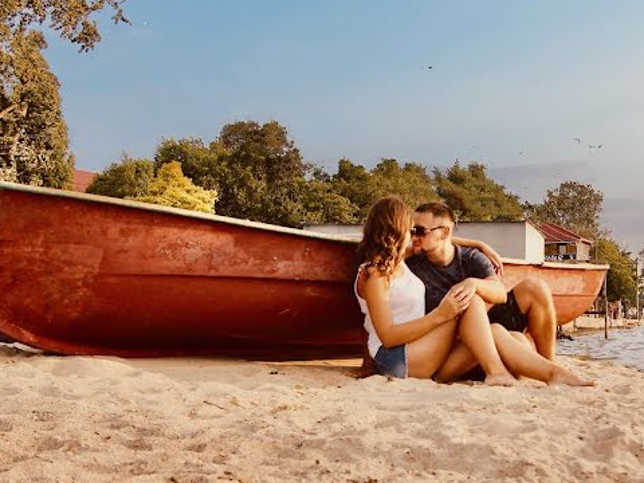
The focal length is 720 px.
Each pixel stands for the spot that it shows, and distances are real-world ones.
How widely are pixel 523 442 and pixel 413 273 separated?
233cm

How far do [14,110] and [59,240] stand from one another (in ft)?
65.5

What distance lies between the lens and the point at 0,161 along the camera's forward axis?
968 inches

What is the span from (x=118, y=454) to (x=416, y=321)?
2145mm

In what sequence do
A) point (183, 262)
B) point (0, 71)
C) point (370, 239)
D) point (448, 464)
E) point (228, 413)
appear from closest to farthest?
point (448, 464) → point (228, 413) → point (370, 239) → point (183, 262) → point (0, 71)

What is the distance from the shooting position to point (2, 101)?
23415 mm

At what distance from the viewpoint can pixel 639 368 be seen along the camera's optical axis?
8812 mm

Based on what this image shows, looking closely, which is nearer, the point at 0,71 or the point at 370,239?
the point at 370,239

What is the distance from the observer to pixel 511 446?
2596 mm

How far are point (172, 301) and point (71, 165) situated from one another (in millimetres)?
25037

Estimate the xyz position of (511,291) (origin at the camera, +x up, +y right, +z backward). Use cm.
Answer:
(-36, 137, -502)

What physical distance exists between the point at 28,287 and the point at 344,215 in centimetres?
3358

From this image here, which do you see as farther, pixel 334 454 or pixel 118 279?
pixel 118 279

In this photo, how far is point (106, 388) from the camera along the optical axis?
397 cm

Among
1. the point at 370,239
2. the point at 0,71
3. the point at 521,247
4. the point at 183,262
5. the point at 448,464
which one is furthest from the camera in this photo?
the point at 521,247

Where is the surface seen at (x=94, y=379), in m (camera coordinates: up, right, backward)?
(-0.80, -1.29, -4.28)

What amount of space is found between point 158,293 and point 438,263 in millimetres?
2046

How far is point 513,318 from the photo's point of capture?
5036 millimetres

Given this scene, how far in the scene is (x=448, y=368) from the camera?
4478mm

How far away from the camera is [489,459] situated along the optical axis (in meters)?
2.45

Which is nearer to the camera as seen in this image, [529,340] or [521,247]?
[529,340]

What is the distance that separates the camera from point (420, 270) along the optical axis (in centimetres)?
492

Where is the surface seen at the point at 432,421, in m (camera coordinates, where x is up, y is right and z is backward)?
(-0.77, 0.47, -2.97)
